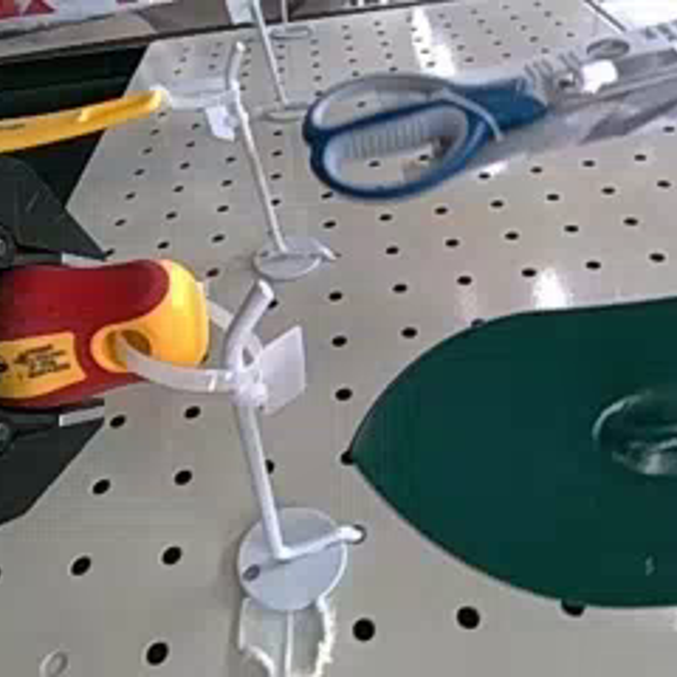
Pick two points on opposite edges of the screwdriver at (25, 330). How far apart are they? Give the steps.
Real span: about 2.8 cm
Endpoints: (22, 266), (29, 404)
Span in pixels = sqrt((29 - 22)^2 + (404 - 266)^2) = 138 px
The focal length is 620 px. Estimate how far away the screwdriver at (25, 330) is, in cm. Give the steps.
Depth = focal length * real span / span in pixels = 620 * 2.8 / 138 = 12.6 cm
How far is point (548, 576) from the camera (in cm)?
10.2
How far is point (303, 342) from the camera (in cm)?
25.6
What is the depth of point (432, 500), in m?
0.104
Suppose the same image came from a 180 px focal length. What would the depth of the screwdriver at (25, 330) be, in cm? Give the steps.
Depth = focal length * real span / span in pixels = 180 * 2.8 / 138 = 3.7 cm
